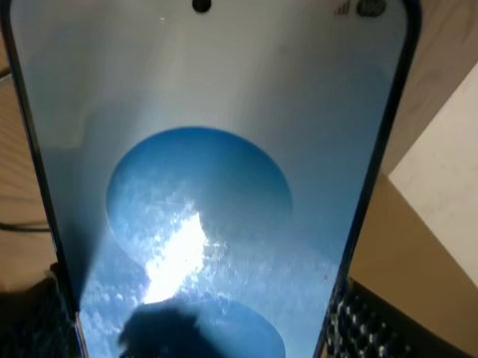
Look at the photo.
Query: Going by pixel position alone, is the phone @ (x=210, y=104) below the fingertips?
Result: no
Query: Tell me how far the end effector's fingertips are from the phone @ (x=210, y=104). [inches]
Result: 2.2 in
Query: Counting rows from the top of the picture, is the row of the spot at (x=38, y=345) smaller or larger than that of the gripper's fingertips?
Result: larger
